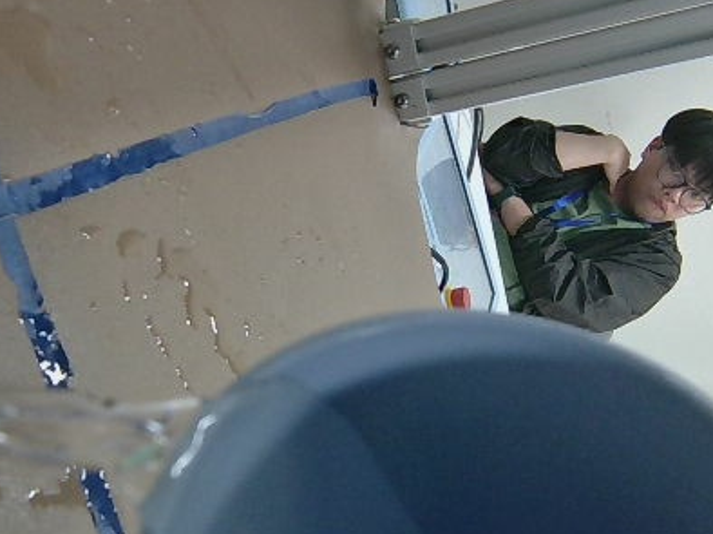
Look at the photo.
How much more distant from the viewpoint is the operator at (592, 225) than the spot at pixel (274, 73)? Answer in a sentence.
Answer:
Measured from the camera, the operator at (592, 225) sits behind the spot at pixel (274, 73) by 1428 mm.
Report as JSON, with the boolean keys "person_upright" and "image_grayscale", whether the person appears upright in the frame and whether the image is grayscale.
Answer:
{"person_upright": false, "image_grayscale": false}
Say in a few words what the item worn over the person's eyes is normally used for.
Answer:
Correcting eyesight
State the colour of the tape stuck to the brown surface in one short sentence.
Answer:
The tape is blue.
